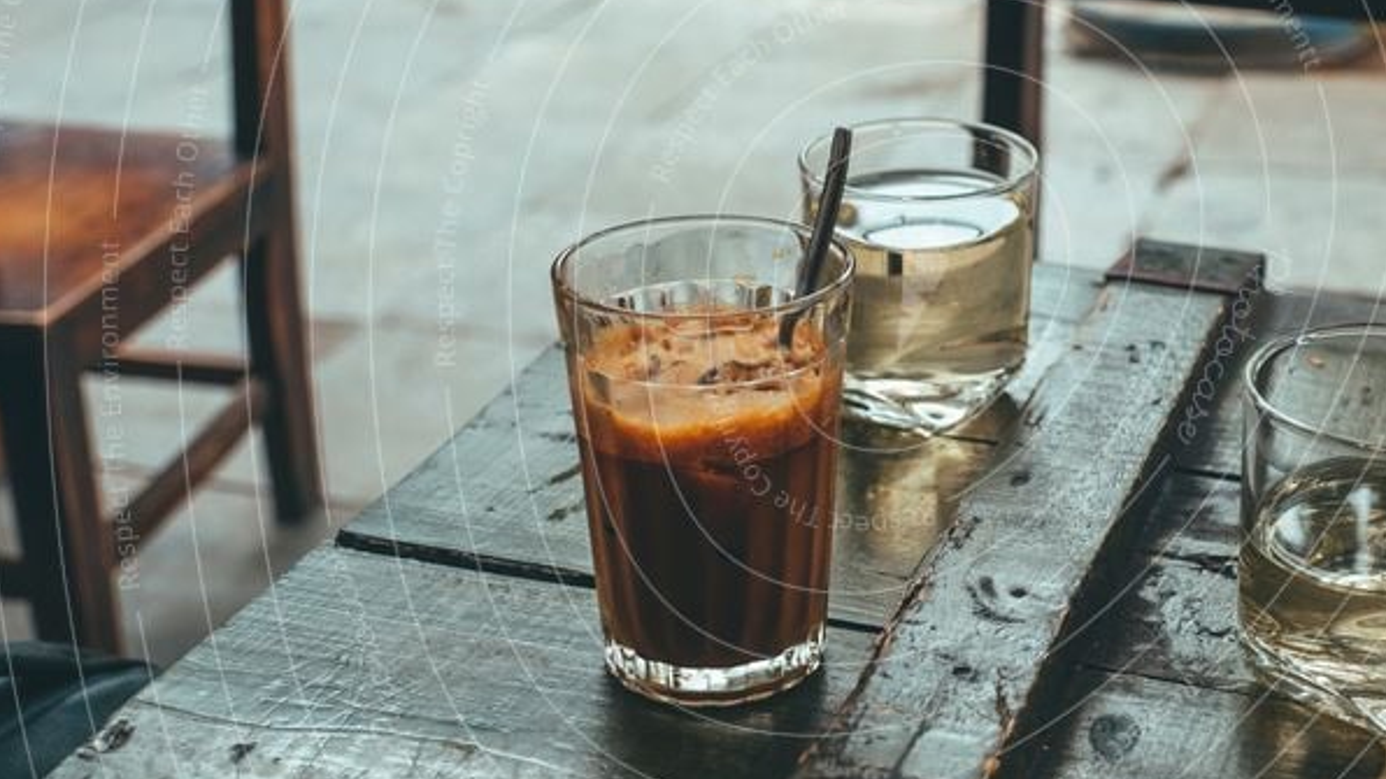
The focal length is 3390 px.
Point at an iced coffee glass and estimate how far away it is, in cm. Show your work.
Location: (708, 449)
Endpoints: (694, 217), (717, 701)
Apparent size = sqrt((717 - 694)**2 + (701 - 217)**2) = 485 px
Real size ~ 12.2 cm
Depth = focal length * real size / apparent size = 3390 * 12.2 / 485 = 85.3 cm
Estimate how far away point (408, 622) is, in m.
0.904
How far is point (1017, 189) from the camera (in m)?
1.002
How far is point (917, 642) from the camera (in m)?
0.868
